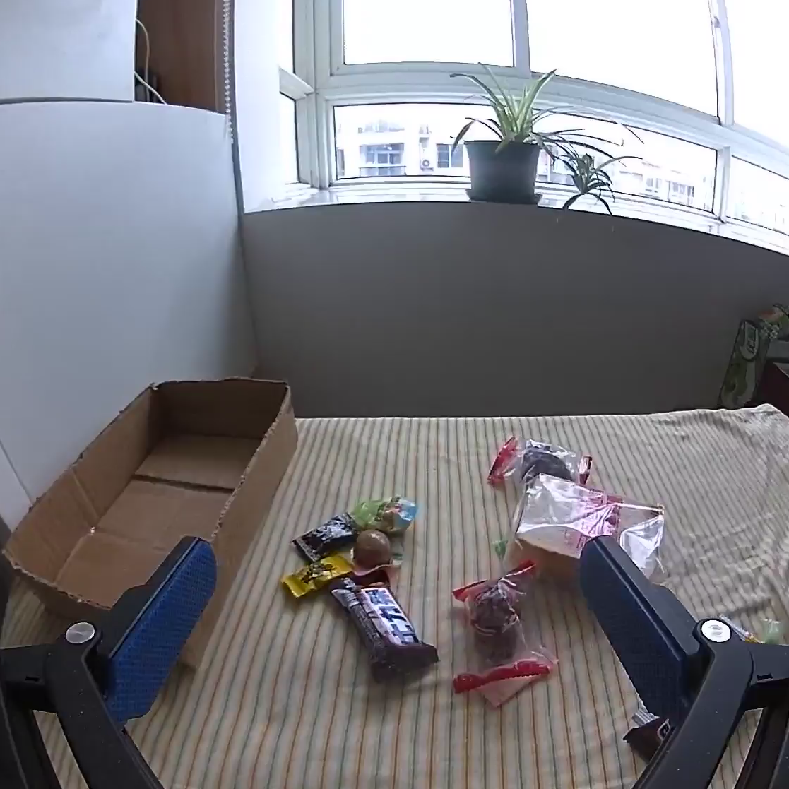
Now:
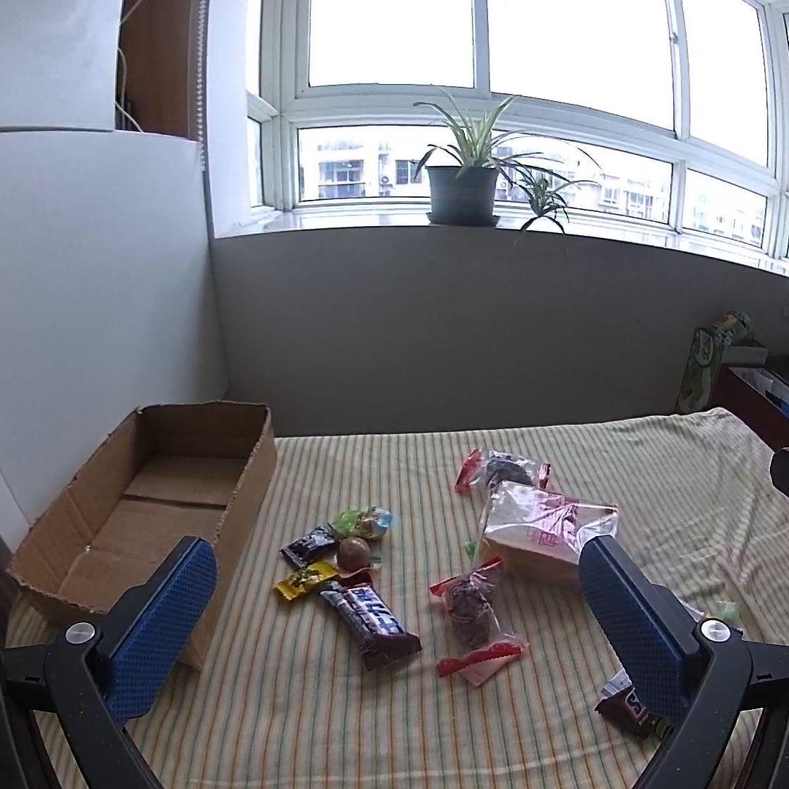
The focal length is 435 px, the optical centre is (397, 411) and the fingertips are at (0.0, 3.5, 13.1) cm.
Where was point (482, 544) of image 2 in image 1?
[513, 545]
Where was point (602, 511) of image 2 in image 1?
[647, 512]
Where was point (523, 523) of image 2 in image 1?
[560, 522]
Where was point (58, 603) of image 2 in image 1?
[56, 593]
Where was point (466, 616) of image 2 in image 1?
[491, 628]
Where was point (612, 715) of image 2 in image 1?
[642, 747]
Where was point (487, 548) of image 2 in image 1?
[519, 550]
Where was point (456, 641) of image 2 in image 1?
[478, 654]
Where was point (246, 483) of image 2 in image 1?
[256, 467]
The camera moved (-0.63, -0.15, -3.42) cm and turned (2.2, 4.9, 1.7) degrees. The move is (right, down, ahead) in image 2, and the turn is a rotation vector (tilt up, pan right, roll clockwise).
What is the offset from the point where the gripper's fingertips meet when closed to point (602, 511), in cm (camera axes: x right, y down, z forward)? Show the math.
Match in image 1: (647, 512)
Lens distortion: too large to triangulate
Estimated depth ≈ 31.9 cm
Right of the camera ≈ 16.7 cm
Down from the camera ≈ 8.1 cm
From the fingertips = (right, down, depth) - fingertips = (16.7, 8.1, 31.9) - (0.0, 3.5, 13.1) = (16.7, 4.6, 18.8) cm
Is that point where the fingertips would close? no
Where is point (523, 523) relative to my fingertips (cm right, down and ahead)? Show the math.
Match in image 1: (560, 522)
Lens distortion: too large to triangulate
Estimated depth ≈ 30.3 cm
Right of the camera ≈ 9.2 cm
Down from the camera ≈ 8.2 cm
From the fingertips = (right, down, depth) - fingertips = (9.2, 8.2, 30.3) - (0.0, 3.5, 13.1) = (9.2, 4.7, 17.2) cm
Is that point where the fingertips would close? no
